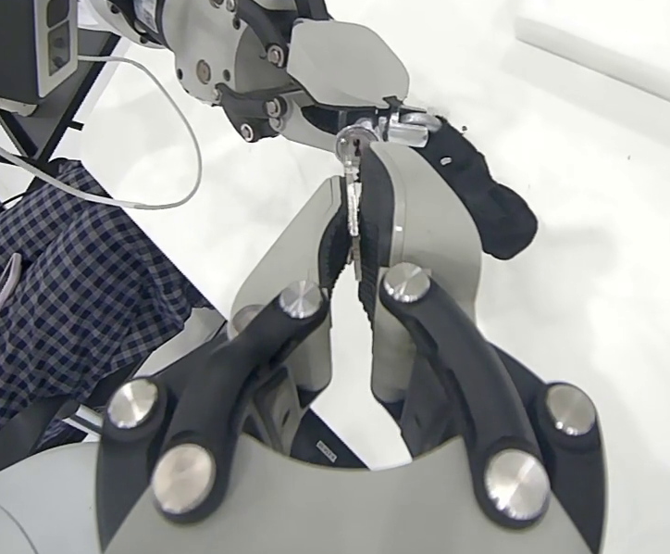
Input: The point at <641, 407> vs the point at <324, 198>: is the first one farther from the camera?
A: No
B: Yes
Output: B: Yes
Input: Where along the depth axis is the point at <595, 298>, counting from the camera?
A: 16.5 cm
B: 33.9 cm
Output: B: 33.9 cm
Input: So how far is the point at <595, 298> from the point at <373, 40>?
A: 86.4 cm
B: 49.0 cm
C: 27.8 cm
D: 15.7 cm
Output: C: 27.8 cm
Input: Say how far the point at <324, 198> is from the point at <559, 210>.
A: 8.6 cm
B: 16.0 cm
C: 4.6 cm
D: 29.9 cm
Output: D: 29.9 cm
